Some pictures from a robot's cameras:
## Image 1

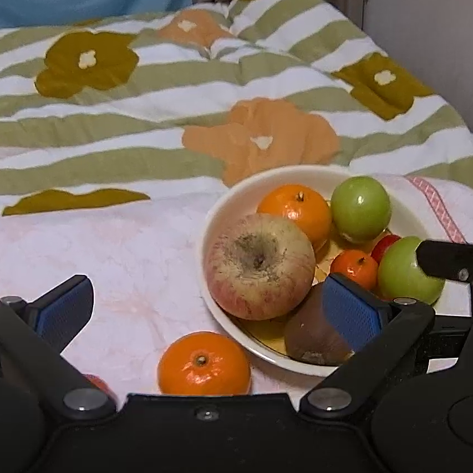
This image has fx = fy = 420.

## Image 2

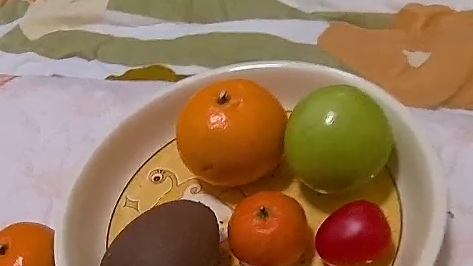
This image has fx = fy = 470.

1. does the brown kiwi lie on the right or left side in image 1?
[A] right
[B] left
A
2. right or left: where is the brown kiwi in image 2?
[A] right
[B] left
B
